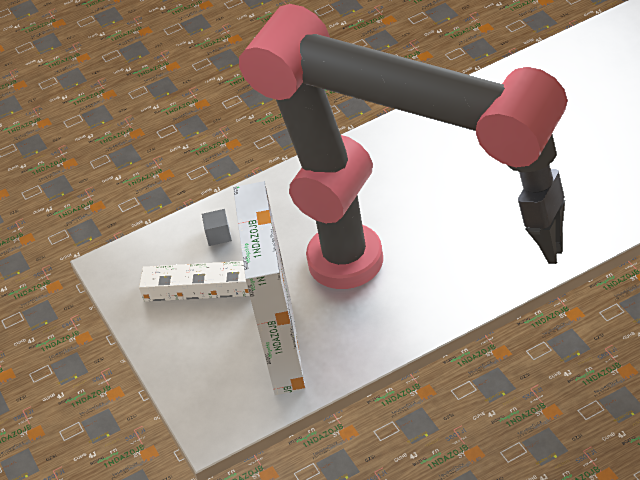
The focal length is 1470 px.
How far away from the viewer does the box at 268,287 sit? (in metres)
2.14 m
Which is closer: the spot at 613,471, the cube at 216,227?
the cube at 216,227
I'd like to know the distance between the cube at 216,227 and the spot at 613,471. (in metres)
1.12 m
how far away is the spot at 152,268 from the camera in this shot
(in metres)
2.49 m
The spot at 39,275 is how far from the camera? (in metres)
3.74 m
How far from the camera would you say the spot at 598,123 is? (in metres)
2.64 m
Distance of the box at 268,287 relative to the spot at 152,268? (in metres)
0.41 m
